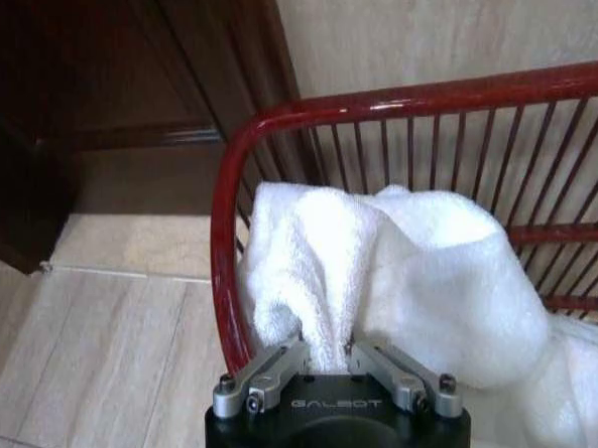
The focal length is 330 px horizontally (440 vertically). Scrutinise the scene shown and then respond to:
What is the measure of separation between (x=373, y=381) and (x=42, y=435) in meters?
0.935

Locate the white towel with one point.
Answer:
[406,277]

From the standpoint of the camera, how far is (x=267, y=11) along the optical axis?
0.999 feet

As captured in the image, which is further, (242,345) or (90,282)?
(90,282)

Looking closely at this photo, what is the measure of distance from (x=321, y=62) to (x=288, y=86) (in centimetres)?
3.8

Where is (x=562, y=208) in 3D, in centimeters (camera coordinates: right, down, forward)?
(25.7, -1.1, 30.8)

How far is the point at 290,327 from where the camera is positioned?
0.609 ft

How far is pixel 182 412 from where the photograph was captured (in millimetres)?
696

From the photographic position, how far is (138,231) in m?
0.910

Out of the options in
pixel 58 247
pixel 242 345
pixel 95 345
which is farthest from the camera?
pixel 58 247

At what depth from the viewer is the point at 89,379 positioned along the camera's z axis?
786 millimetres

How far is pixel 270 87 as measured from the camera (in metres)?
0.343

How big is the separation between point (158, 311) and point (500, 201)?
75.1 centimetres

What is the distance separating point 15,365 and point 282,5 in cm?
99.7

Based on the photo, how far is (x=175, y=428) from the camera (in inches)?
27.10

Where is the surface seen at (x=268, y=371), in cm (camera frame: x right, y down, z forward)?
(-1.3, 4.9, 14.4)

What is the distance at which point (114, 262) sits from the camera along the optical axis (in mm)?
902

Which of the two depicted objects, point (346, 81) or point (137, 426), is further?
point (137, 426)
